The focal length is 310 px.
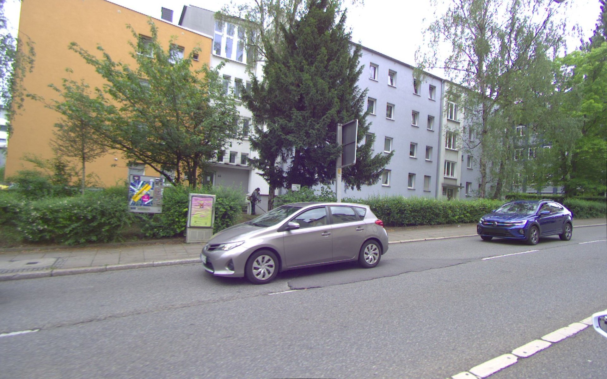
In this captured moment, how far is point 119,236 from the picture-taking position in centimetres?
873

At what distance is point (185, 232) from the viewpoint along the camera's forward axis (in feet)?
30.2

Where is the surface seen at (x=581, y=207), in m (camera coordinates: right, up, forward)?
(21.53, -1.13, 24.28)

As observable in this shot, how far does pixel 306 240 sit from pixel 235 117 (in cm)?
757

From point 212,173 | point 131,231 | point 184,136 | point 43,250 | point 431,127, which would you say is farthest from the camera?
point 431,127

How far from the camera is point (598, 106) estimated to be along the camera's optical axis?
2551 centimetres

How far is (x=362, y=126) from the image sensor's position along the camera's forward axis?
14.3m

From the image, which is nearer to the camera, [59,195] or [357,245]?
[357,245]

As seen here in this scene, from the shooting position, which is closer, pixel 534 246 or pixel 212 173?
pixel 534 246

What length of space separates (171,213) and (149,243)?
1017 mm

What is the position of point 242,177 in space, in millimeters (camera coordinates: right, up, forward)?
(-5014, 1074, 24444)

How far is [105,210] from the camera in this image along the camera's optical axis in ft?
27.2

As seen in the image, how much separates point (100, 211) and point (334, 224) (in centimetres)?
627

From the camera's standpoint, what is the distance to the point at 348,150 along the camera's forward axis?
1171 centimetres

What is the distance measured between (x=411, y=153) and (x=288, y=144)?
19.4 meters

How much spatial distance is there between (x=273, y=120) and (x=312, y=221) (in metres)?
6.96

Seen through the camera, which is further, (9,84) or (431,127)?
(431,127)

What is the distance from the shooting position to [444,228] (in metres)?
13.8

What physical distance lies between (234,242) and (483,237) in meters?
10.1

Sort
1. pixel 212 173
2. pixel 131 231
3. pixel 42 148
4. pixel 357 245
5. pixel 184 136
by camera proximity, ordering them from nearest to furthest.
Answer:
1. pixel 357 245
2. pixel 131 231
3. pixel 184 136
4. pixel 42 148
5. pixel 212 173

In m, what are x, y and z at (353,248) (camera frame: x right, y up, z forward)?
(1.02, -1.16, 6.68)

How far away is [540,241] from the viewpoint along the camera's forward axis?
10.8 meters

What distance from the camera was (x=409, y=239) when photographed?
11.2 m
